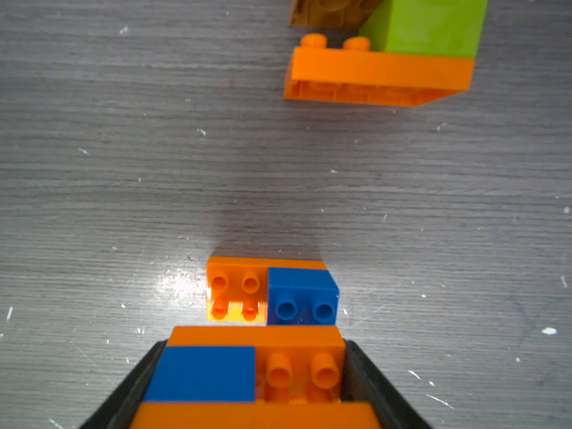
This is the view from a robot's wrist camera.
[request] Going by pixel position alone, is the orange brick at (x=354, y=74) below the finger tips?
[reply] no
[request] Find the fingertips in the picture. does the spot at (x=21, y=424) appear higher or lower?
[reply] lower
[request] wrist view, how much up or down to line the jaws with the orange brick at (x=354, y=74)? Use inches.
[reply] 3.6 in up
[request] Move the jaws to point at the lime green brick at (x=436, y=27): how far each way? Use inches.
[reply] 2.3 in right and 4.1 in up
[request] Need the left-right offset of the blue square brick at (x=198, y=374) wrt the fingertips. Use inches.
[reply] 0.8 in left
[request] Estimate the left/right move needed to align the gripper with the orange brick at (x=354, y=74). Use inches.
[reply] 1.3 in right
